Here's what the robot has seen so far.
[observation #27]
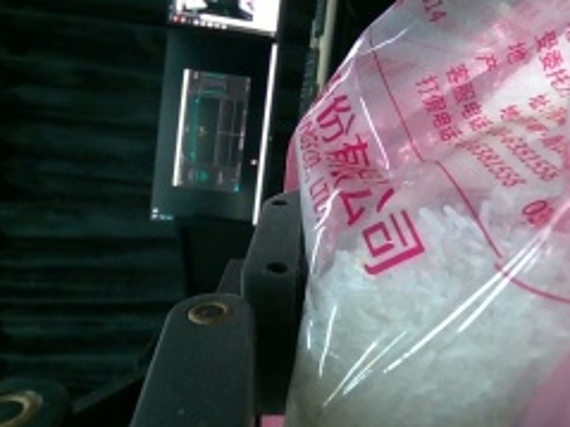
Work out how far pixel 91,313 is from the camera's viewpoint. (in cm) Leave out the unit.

219

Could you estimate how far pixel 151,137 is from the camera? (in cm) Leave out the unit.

208

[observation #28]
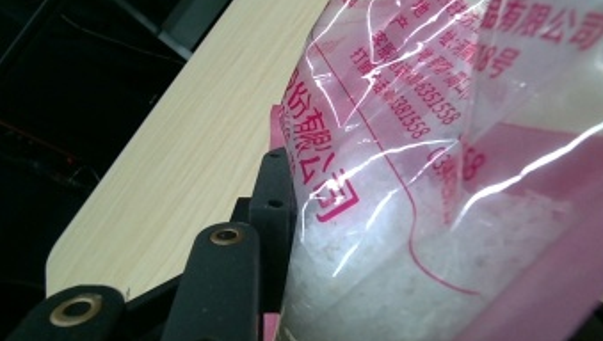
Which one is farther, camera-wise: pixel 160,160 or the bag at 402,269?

pixel 160,160

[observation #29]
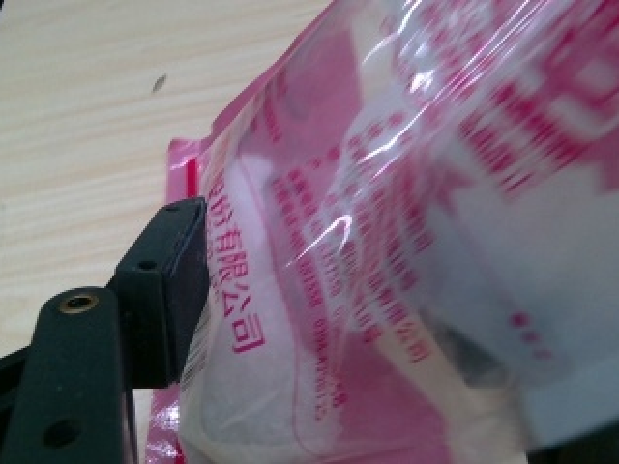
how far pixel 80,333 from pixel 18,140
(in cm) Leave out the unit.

20

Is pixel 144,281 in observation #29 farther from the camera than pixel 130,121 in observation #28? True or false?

false

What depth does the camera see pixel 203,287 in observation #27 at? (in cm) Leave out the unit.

191

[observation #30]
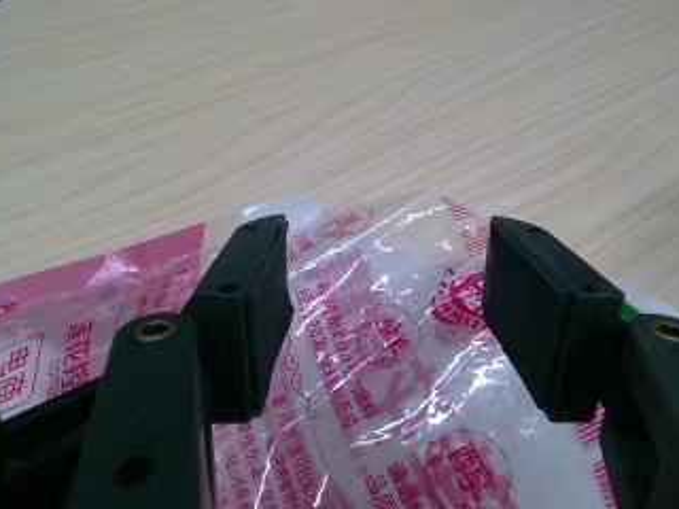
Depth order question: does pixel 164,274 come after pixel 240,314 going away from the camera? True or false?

true

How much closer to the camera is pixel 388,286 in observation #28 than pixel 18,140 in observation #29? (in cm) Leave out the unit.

15

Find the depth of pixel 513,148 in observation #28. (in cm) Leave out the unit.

6

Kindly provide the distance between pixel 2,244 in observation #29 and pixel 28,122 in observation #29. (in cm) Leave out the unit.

8

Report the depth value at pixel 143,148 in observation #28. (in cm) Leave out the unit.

45

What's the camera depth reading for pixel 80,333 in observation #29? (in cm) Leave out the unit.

6

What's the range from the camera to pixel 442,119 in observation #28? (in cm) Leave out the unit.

8

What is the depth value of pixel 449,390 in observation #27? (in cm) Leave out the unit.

6

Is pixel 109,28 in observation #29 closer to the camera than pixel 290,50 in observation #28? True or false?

true

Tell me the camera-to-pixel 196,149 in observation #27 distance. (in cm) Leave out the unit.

176

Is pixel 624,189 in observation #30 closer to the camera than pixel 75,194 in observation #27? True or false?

true

